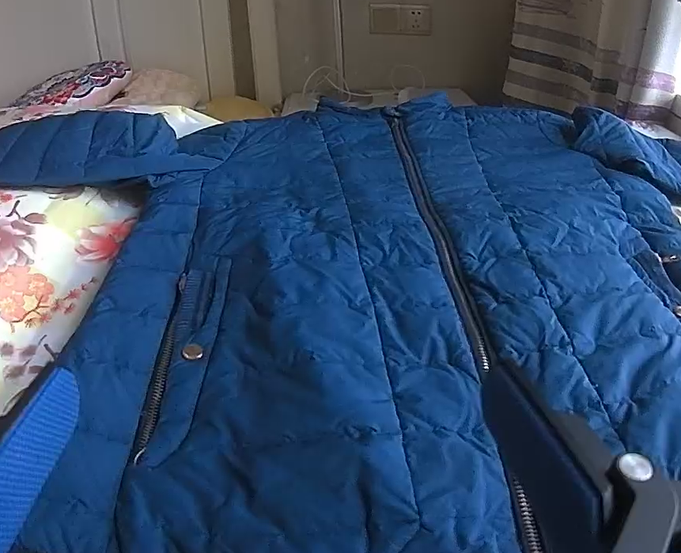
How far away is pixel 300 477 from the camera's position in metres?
0.209

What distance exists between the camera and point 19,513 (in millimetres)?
72

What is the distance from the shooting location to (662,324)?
279 mm

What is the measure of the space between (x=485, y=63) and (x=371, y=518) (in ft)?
4.508

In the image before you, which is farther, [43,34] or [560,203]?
[43,34]

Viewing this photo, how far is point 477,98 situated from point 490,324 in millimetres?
1226

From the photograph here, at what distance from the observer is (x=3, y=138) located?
458 millimetres

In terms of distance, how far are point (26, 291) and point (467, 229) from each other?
0.359 meters

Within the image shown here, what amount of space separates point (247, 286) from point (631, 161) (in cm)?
42.1

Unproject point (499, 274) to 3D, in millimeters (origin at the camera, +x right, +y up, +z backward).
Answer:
(113, 0, -335)

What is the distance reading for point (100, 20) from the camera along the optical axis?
3.625 ft

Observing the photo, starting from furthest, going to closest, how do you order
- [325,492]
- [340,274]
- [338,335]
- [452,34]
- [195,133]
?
[452,34], [195,133], [340,274], [338,335], [325,492]

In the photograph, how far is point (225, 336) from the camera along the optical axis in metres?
0.293

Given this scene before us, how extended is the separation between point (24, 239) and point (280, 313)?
0.831 feet

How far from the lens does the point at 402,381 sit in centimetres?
25.9

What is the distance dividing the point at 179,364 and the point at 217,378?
0.030 metres

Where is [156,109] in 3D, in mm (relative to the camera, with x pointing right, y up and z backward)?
(-262, 238, -637)

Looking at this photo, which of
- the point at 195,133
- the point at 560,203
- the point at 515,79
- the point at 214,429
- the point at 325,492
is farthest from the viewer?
the point at 515,79

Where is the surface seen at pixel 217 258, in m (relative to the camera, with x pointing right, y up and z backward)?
(-0.093, 0.013, -0.360)

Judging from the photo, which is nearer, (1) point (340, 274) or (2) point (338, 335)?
(2) point (338, 335)

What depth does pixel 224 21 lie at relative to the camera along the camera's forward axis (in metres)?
1.154

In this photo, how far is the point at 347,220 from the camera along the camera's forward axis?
1.336ft

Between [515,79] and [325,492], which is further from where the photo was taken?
[515,79]
